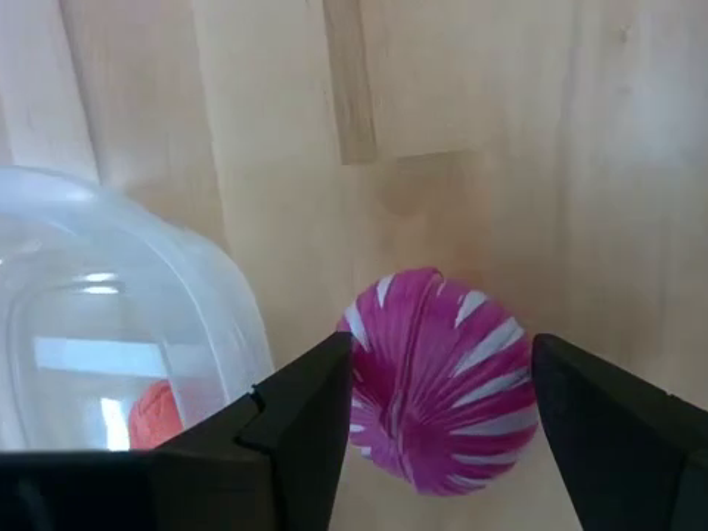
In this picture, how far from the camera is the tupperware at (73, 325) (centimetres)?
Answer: 19.0 centimetres.
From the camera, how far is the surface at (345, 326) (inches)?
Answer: 4.5 inches.
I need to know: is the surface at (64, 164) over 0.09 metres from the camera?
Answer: Yes.
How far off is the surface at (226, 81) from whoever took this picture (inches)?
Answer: 6.0 inches.
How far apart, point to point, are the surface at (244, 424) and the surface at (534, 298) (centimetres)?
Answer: 9.2 centimetres.
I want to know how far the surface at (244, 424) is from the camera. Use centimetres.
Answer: 6.6 centimetres.
